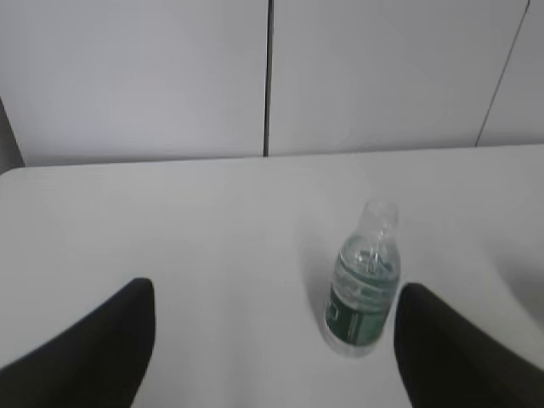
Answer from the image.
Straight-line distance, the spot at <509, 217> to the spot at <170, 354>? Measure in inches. 19.0 inches
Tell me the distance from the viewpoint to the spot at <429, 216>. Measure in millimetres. Somewhere near 589 millimetres.
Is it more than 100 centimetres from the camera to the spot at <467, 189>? No.
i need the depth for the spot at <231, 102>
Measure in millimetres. Somewhere near 664 millimetres.
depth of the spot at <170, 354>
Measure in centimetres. Roughly 42.0 centimetres.
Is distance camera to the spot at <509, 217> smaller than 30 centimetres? No.
